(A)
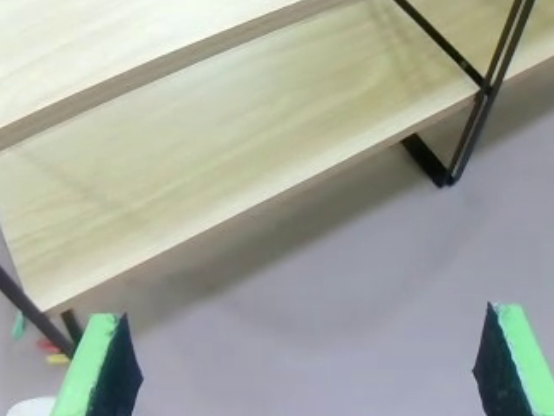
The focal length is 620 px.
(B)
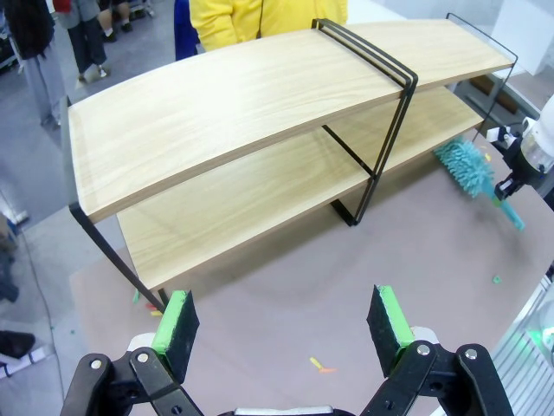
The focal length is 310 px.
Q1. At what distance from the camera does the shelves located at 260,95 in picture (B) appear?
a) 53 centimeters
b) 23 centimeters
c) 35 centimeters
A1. c)

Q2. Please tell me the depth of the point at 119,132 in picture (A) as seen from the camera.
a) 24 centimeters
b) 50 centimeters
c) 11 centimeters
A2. b)

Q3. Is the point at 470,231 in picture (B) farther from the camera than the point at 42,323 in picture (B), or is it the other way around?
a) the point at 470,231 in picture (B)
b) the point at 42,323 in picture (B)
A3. b)

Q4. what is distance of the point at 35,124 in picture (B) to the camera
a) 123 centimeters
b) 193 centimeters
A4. b)

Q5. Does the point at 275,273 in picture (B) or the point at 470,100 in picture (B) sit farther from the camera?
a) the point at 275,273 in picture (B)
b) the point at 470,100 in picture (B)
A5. b)

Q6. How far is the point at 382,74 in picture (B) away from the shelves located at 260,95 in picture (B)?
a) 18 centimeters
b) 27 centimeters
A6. a)

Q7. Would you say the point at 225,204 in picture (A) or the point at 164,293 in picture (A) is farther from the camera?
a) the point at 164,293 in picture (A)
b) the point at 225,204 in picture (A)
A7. a)

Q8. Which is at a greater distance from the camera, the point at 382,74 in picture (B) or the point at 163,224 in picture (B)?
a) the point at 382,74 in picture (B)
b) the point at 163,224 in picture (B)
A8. b)

